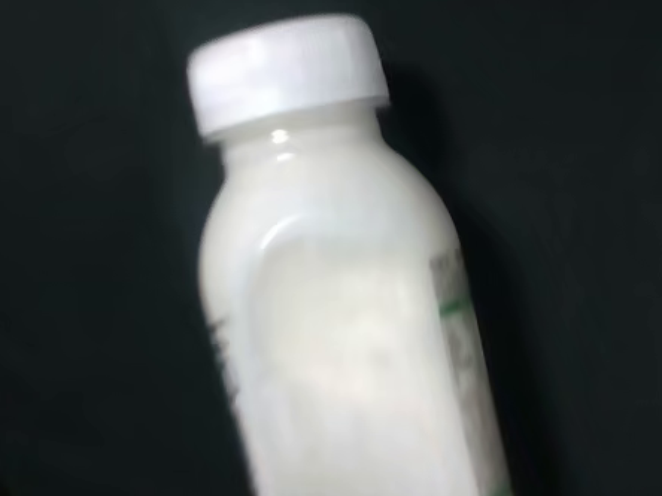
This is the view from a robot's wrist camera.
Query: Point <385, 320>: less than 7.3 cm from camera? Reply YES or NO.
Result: NO
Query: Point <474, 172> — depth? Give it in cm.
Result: about 20.0 cm
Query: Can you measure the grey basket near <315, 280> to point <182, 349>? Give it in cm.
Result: no grey basket in this image
